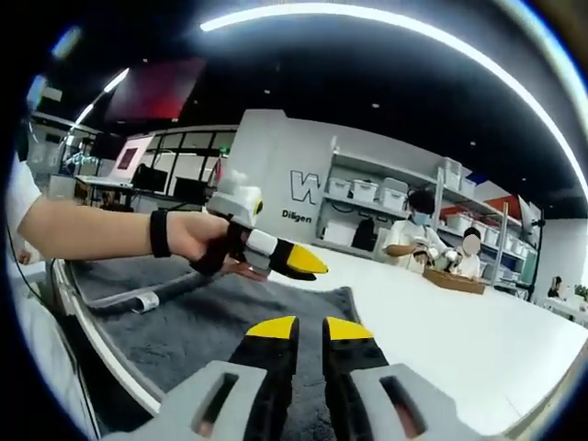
camera-to-dark grey towel at (x=230, y=322) distance ... 212 mm.
the dark grey towel at (x=230, y=322) / the white table at (x=442, y=322) distance ... 441 mm.
the white table at (x=442, y=322) camera distance ... 330 mm.
deeper of point (x=228, y=126) and point (x=399, y=255) ... Point (x=228, y=126).
